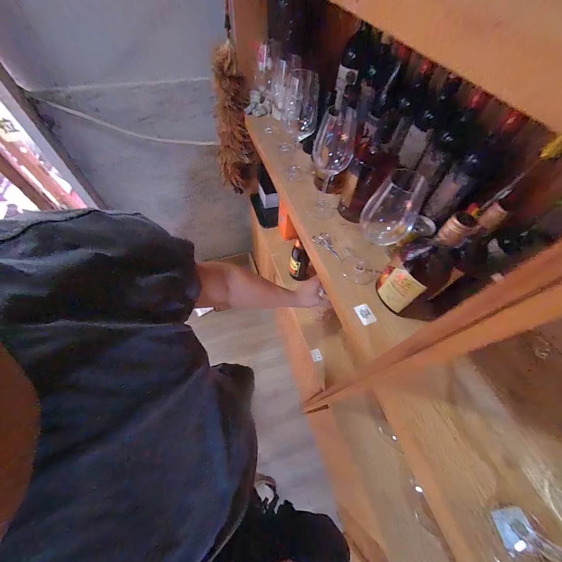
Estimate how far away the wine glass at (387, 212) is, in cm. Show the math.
Opposite edges: (415, 172), (372, 243)
True span ≈ 15.0 cm
Span in the image = √((415 - 372)² + (243 - 172)²) = 83 px
Focal length ≈ 240 px
Distance = focal length × true span / span in the image = 240 × 15.0 / 83 = 43.4 cm
